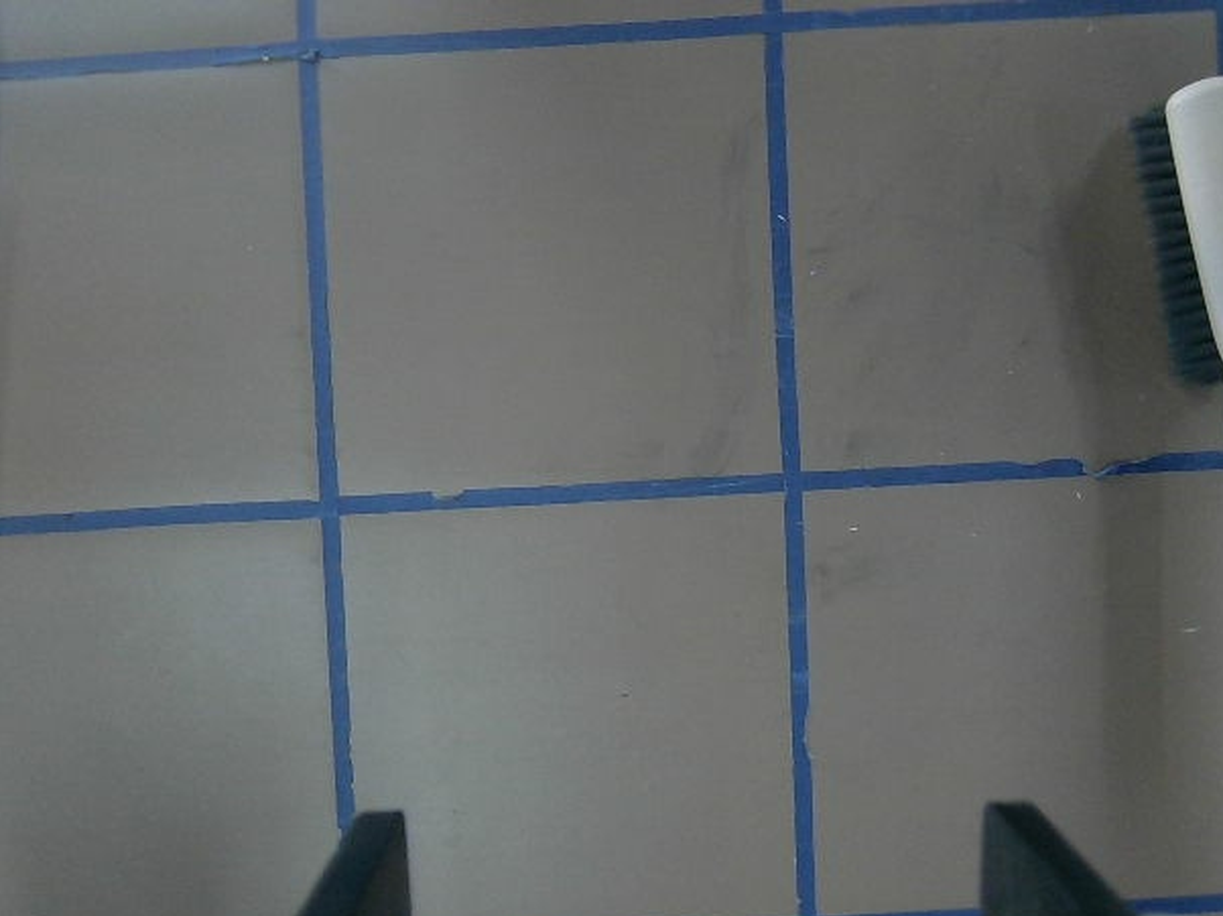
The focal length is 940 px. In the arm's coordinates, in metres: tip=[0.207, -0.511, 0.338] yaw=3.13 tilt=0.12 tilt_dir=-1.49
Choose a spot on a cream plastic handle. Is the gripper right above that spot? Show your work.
Cream plastic handle: at (1209, 112)
Spot straight below the gripper: (653, 612)
Error right in the image ≈ 0.263 m
Error up in the image ≈ 0.235 m
Image right, in the arm's axes = (cos(yaw), sin(yaw)) = (cos(3.13), sin(3.13)) = (-1.000, 0.012)
Image up, in the arm's axes = (-sin(yaw), cos(yaw)) = (-0.012, -1.000)
Move = error right · image right + error up · image up = 0.263 · (-1.000, 0.012) + 0.235 · (-0.012, -1.000) = (-0.266, -0.232) m
Goal = tip + move = (0.207, -0.511) + (-0.266, -0.232) = (-0.059, -0.743) m
Distance to move = √((-0.266)² + (-0.232)²) = 0.353 m
Lined up (within 0.02 m)? 0.353 ≥ 0.02, so no
